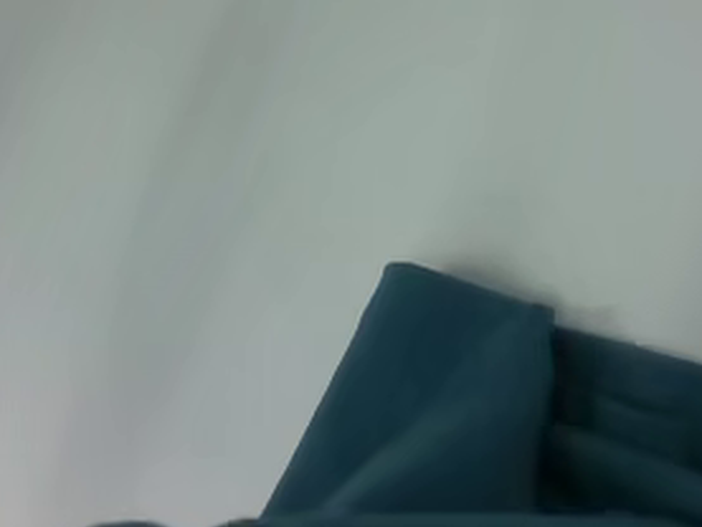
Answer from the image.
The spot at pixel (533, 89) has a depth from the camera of 44.4 centimetres.
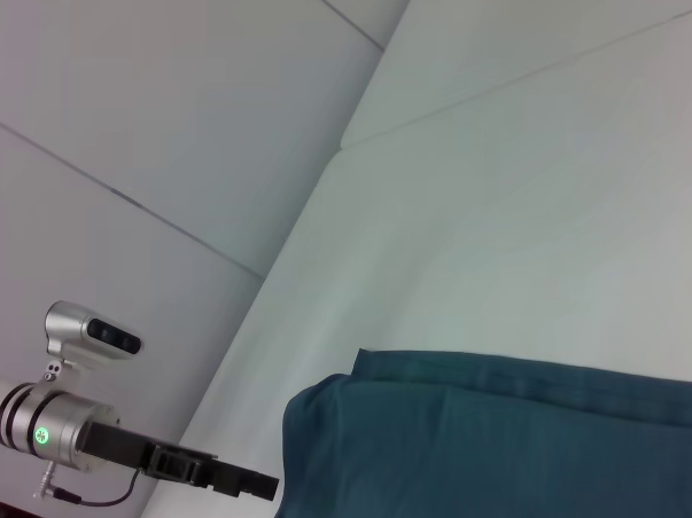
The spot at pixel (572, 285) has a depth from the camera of 44.2 centimetres.
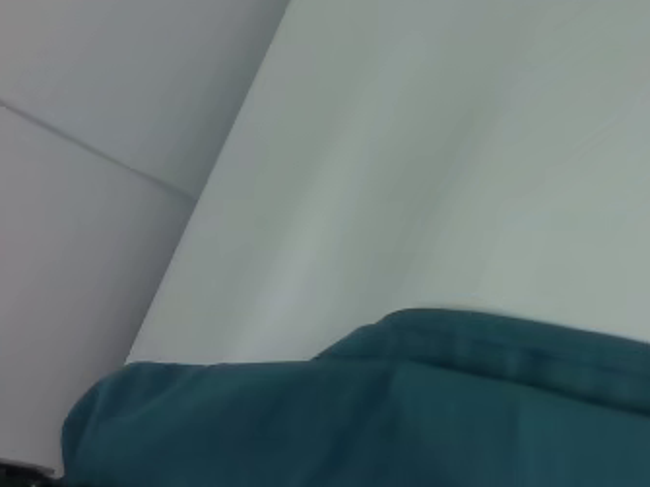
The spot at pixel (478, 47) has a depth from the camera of 65.2 centimetres.
